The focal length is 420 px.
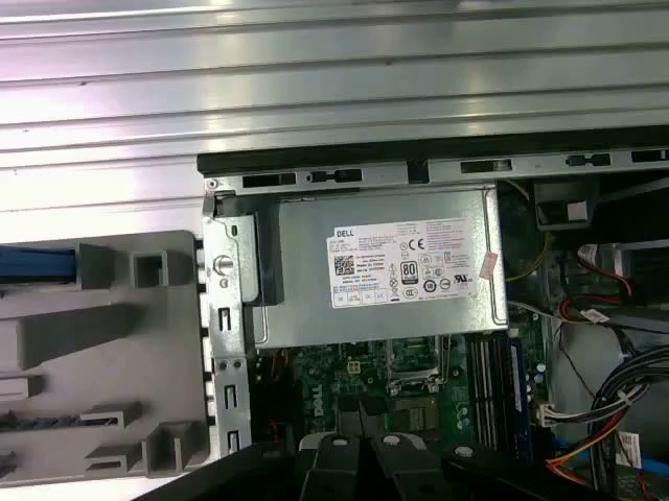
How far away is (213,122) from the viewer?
0.382 metres

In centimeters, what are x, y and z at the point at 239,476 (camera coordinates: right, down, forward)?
(-2.1, 5.0, 9.3)

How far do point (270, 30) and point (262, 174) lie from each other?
0.247m

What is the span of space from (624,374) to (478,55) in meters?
0.303

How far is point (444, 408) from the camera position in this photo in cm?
35.7

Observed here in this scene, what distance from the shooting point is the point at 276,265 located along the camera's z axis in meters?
0.213

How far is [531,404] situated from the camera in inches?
13.65

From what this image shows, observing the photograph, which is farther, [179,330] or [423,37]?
[423,37]

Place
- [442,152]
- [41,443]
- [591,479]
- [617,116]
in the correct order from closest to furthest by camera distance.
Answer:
[442,152]
[591,479]
[41,443]
[617,116]

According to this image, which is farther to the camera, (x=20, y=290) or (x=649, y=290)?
(x=20, y=290)

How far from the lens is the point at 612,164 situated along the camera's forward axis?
0.216 metres

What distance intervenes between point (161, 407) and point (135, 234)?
0.155 m

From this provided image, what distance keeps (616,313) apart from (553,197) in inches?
4.73

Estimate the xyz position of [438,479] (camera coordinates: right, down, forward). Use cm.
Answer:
(2.3, 4.9, 9.0)

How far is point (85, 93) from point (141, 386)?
10.79 inches

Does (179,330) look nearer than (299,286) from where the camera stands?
No

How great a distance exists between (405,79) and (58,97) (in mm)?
323

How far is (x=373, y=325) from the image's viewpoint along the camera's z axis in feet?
0.717

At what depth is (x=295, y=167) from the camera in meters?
0.210

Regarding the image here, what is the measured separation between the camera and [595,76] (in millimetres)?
394

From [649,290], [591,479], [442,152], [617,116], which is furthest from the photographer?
[617,116]

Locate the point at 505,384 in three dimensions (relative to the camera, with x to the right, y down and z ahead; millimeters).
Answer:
(147, 110, 350)

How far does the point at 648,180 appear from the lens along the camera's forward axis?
0.261 metres
